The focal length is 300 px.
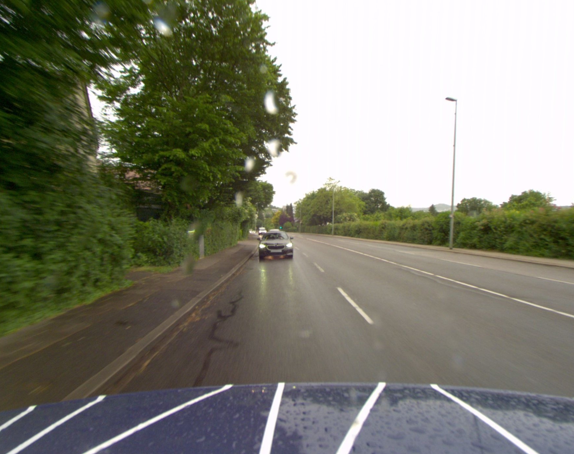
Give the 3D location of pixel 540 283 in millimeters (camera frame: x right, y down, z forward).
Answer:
(7579, 1701, 9014)

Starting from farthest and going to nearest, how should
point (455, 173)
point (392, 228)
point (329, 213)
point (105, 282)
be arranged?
point (329, 213) → point (392, 228) → point (455, 173) → point (105, 282)

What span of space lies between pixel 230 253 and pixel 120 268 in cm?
1236

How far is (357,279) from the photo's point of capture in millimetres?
9529

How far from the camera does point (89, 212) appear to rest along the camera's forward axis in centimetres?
487

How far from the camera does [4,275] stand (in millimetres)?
3928

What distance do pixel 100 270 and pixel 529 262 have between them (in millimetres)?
17478

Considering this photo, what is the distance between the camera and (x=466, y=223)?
22.1 meters

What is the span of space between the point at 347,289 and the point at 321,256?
29.6ft

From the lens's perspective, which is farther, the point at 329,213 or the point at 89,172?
the point at 329,213

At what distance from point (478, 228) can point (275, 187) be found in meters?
33.6

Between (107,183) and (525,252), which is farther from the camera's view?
(525,252)

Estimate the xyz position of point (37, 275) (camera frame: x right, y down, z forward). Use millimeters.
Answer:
(-3808, 741, 4451)

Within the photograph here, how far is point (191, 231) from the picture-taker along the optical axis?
15082 millimetres

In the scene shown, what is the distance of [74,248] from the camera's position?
5.09 m

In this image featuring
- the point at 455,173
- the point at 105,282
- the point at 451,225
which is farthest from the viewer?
the point at 451,225

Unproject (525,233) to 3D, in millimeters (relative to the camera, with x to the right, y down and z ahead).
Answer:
(13063, 360, 16603)

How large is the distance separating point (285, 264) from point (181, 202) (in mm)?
5392

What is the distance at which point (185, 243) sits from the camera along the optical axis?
12.1 meters

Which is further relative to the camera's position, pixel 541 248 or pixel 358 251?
pixel 358 251

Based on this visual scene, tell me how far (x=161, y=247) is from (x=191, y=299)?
14.5 feet

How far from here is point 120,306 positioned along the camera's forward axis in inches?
240

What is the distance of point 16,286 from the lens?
13.3ft
